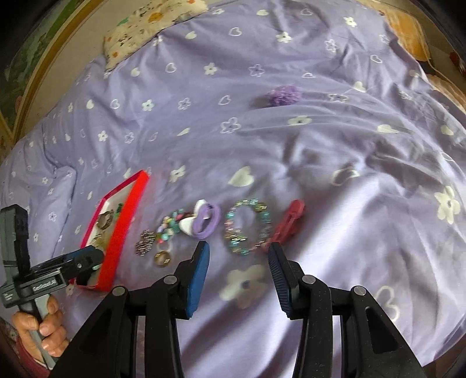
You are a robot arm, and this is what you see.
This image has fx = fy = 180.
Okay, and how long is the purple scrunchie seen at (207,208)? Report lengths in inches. 1.9
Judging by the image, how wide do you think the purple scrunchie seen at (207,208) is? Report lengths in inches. 1.1
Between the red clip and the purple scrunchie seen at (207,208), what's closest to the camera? red clip
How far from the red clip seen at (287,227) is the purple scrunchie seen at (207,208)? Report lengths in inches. 4.1
